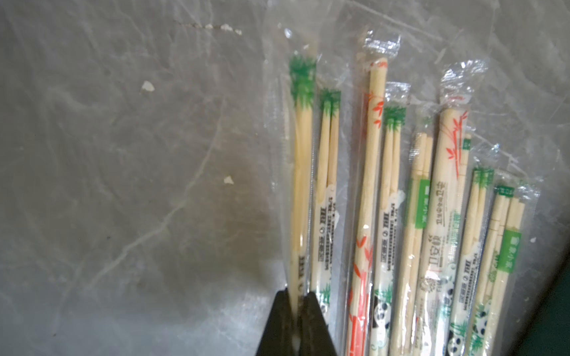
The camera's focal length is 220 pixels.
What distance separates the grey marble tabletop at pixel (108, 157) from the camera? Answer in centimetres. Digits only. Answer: 9.5
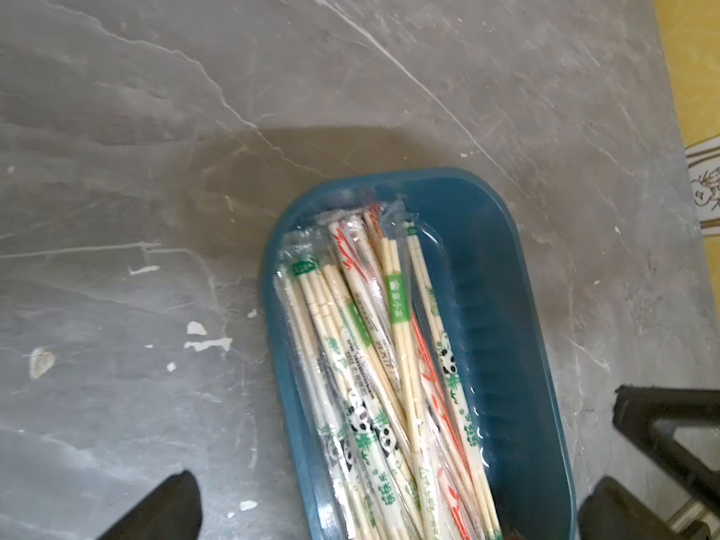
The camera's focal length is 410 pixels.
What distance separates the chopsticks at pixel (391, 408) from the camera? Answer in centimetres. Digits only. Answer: 24.2
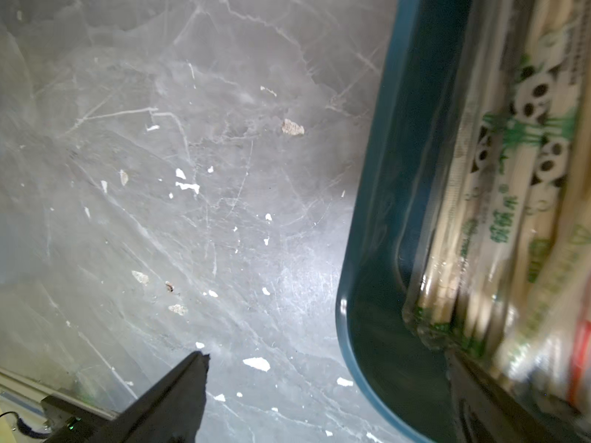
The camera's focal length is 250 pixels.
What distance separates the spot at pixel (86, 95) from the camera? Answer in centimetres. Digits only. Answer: 22.6
